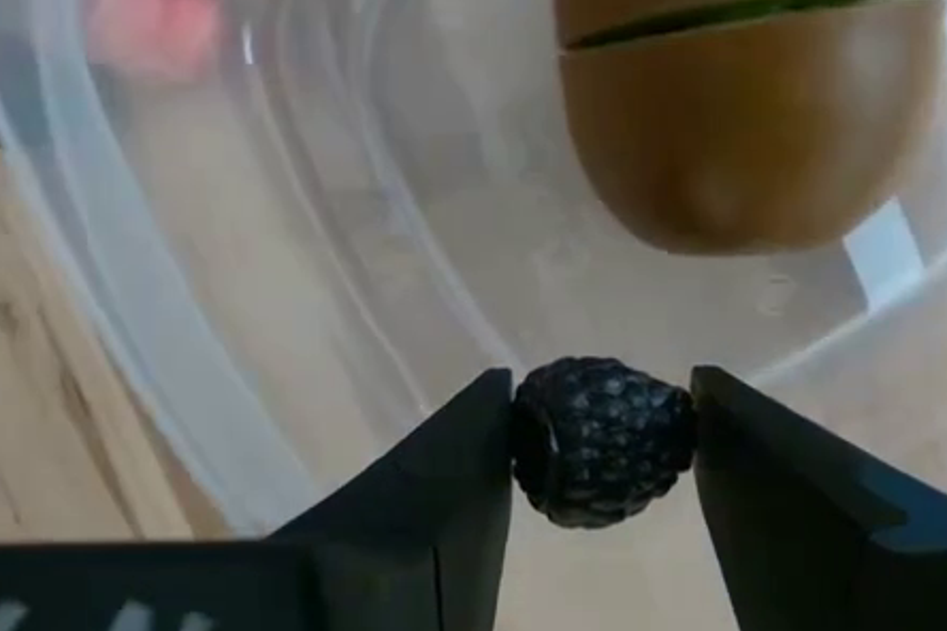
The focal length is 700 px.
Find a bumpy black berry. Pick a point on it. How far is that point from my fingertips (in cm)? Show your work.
Where the fingertips would meet: pixel (613, 398), depth: about 10.9 cm
Bumpy black berry: pixel (604, 423), depth: about 9.2 cm
Forward = object depth - fingertip depth = 9.2 - 10.9 = -1.7 cm
Right of the fingertips: about -0.3 cm
Down from the fingertips: about 0.0 cm
Distance = sqrt(forward^2 + right^2 + down^2) = sqrt((-1.7)^2 + (-0.3)^2 + 0.0^2) = 1.7 cm
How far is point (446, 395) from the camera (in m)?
0.141
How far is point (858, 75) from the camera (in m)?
0.083
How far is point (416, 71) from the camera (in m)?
0.131
